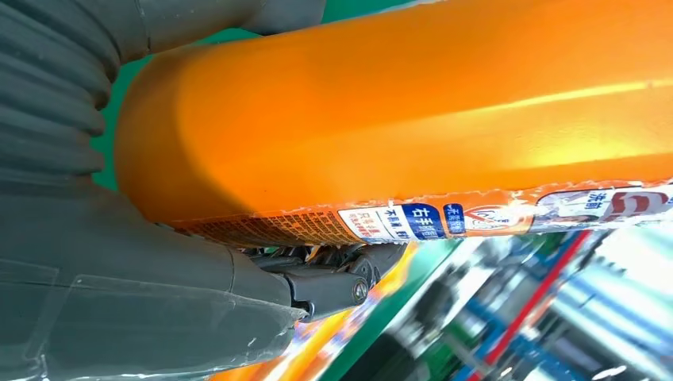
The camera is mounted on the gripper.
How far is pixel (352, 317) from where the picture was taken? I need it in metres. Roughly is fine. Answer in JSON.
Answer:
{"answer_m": 0.5}
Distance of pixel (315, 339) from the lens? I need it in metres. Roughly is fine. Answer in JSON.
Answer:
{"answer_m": 0.4}
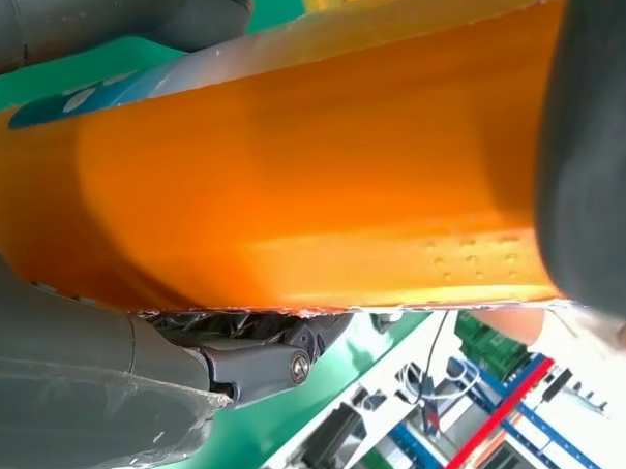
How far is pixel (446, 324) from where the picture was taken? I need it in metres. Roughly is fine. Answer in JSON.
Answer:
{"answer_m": 0.8}
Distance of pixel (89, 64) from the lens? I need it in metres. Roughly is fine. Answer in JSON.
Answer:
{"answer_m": 0.2}
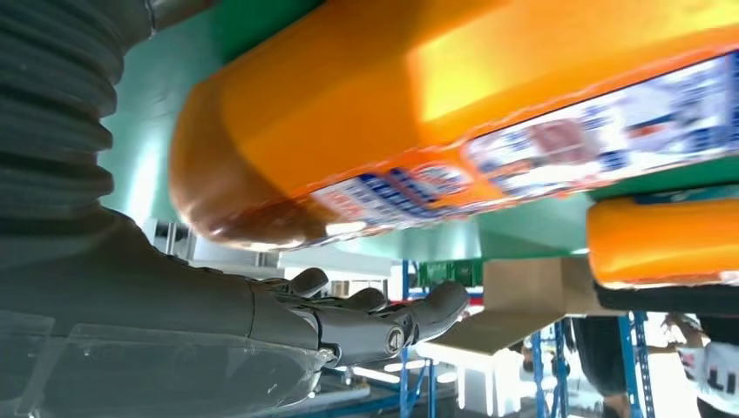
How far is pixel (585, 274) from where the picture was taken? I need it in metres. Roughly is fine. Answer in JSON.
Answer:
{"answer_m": 0.8}
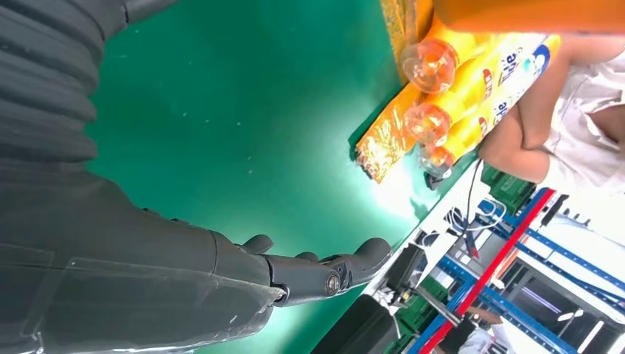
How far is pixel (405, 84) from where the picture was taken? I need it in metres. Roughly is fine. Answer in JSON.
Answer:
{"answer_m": 0.4}
